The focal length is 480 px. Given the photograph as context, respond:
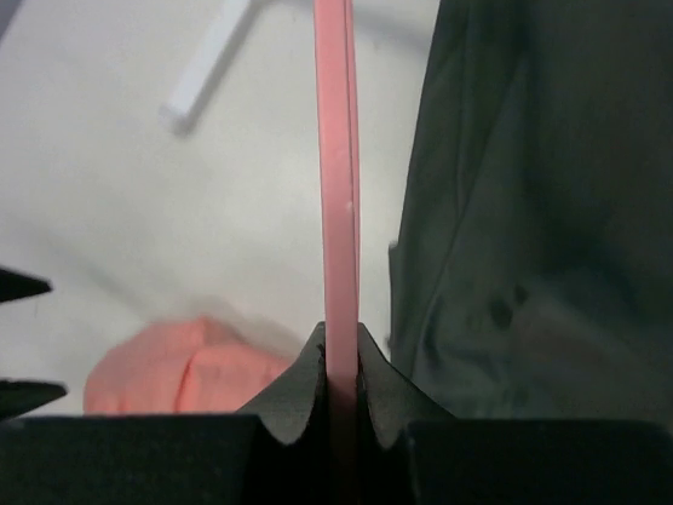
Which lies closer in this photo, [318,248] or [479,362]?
[479,362]

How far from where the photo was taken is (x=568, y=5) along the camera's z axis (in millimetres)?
346

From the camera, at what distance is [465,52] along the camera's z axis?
1.252ft

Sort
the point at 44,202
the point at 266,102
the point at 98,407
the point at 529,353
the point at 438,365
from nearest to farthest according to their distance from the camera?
the point at 529,353, the point at 438,365, the point at 98,407, the point at 266,102, the point at 44,202

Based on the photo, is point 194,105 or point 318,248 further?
point 194,105

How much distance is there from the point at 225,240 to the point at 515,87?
0.30 meters

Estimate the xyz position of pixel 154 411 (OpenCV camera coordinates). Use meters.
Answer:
(-0.144, 0.125, 0.375)

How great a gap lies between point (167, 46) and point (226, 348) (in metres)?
0.35

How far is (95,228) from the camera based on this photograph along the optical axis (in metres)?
0.53

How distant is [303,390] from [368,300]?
1.116 ft

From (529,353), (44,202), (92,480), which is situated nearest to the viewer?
(92,480)

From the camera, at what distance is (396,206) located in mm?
434

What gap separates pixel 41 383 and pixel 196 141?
291 mm

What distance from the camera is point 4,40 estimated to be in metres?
0.62

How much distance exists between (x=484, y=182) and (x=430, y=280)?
9.3cm

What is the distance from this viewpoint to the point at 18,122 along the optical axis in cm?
59.0

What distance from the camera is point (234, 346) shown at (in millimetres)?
400

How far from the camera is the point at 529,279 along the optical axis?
0.36m

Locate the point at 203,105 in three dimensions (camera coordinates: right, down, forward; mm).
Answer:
(-140, -155, 509)

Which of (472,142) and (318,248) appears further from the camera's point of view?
(318,248)

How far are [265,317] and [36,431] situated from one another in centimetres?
42.7

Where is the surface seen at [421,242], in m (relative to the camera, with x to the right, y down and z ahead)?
(0.074, -0.008, 0.412)

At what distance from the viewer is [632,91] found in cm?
33.4
